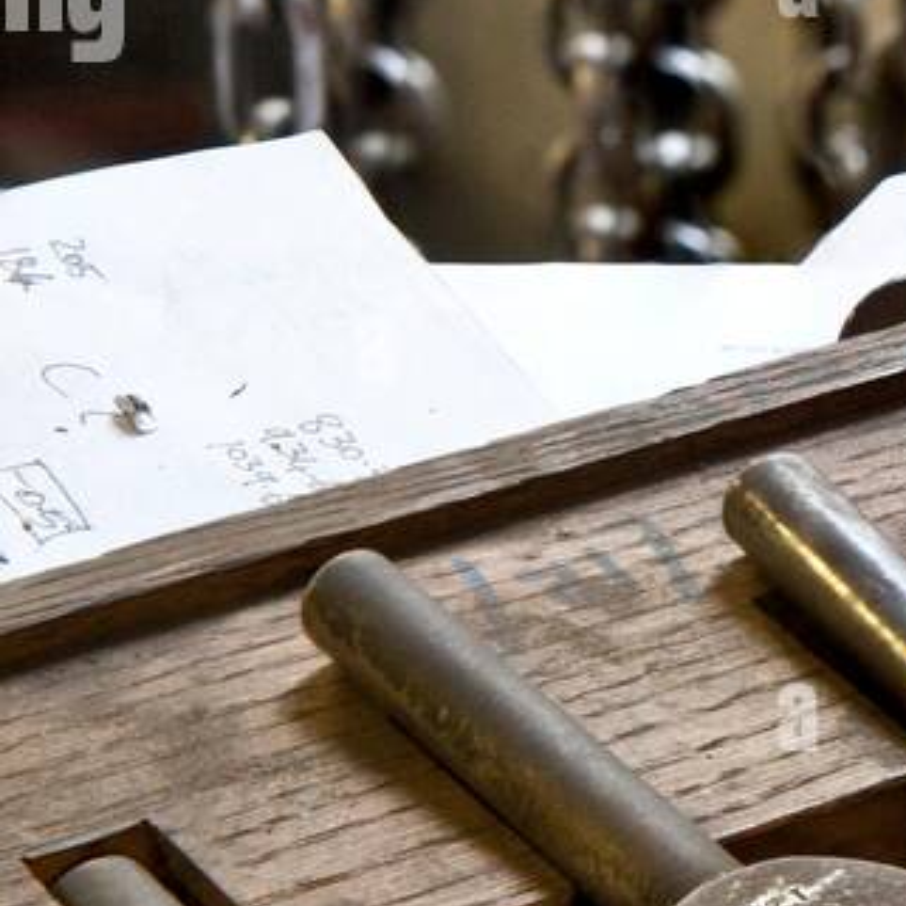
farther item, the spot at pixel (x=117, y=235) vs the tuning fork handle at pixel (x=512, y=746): The spot at pixel (x=117, y=235)
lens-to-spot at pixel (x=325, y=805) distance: 78.2 cm
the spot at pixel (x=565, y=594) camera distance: 81.9 cm
